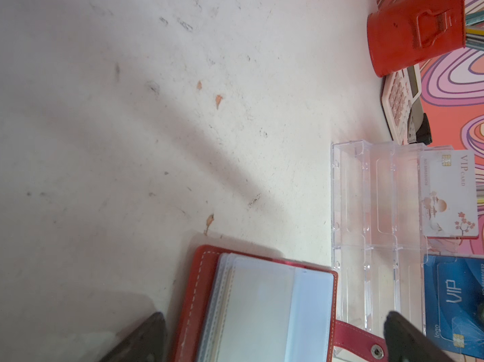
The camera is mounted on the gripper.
Does pushing the gripper 0.06 m ahead make its fingertips overshoot the blue card @ column 458, row 303? Write 1 for yes and 0 for no.
Answer: 0
would sliding the gripper to the right take it further from the blue card @ column 458, row 303? Write 1 for yes and 0 for no.
Answer: 0
After a forward step of 0.3 m, would the gripper's fingertips sit short of the white card @ column 448, row 194? Write 1 for yes and 0 for no.
Answer: 0
Which way do you shift the gripper sideways to narrow the gap between it and the white card @ column 448, row 194?
Answer: right
